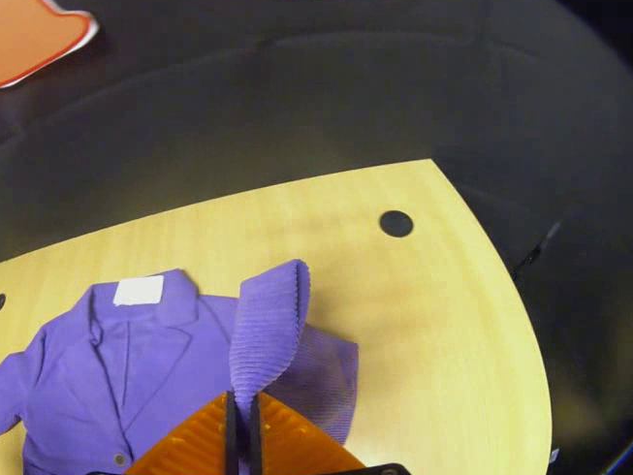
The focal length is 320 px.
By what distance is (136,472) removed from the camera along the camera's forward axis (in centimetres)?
5.7

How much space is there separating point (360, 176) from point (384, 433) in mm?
455

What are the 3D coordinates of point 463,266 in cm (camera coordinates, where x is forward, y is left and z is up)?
(43.4, -22.5, -4.1)

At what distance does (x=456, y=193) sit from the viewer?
53.2 centimetres

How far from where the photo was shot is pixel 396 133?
0.481 metres

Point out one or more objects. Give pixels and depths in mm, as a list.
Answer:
- jacket (112, 375): 323 mm
- worktop (444, 335): 356 mm

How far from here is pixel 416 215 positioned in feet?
1.632

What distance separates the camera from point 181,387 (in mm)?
315

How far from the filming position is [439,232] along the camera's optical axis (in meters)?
0.476

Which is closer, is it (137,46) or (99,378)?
(137,46)

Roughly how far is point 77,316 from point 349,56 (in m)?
0.582

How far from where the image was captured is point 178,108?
12.78 inches

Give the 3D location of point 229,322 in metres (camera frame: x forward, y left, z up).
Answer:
(0.374, 0.108, -0.122)

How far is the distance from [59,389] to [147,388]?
0.168 metres

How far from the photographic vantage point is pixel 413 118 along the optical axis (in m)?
0.449

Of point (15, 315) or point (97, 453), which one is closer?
point (97, 453)

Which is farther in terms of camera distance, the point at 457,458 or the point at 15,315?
the point at 15,315

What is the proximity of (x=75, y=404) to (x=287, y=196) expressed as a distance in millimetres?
512
